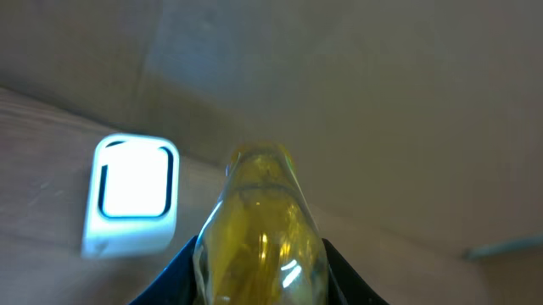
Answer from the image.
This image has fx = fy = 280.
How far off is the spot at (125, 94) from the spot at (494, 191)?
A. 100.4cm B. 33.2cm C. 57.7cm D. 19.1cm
C.

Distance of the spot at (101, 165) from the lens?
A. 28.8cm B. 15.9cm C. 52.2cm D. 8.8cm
A.

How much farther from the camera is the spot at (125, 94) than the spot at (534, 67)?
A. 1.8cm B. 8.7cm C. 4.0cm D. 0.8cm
B.

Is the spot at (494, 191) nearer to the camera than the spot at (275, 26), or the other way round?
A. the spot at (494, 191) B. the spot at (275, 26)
B.

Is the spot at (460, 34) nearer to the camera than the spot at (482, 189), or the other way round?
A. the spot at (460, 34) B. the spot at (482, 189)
A.

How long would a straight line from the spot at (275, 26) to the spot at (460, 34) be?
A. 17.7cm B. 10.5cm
A.

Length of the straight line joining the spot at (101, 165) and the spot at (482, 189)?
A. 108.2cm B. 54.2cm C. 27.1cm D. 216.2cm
B.

